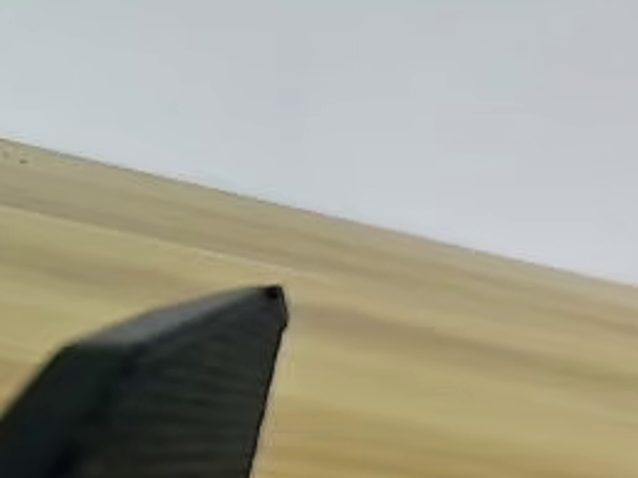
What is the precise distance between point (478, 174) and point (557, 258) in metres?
0.103

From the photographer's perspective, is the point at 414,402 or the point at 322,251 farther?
the point at 322,251

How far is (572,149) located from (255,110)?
0.834ft

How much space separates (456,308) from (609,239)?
0.590ft

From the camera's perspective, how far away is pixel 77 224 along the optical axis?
513mm

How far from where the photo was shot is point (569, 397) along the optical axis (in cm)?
42.5

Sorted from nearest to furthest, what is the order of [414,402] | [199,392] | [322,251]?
[199,392]
[414,402]
[322,251]

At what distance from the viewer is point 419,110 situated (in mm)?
587

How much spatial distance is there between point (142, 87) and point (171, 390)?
546 mm

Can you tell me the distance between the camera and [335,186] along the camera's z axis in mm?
609

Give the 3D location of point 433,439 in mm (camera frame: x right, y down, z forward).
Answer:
(56, 98, 359)

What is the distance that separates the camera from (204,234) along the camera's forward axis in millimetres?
548

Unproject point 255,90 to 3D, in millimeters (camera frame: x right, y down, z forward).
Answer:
(-46, -113, 589)

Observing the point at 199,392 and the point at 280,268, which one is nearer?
the point at 199,392

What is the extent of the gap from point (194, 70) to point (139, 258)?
169mm

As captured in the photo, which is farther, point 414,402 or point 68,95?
point 68,95

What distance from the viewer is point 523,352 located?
0.480 metres

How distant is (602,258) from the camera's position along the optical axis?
24.30 inches

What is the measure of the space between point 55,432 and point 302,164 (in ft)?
1.792

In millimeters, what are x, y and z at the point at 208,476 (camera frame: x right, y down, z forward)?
(-12, 26, 84)

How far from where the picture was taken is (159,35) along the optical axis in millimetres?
581

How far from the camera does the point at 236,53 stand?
582 mm

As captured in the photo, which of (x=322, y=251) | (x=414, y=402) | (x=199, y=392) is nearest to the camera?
(x=199, y=392)
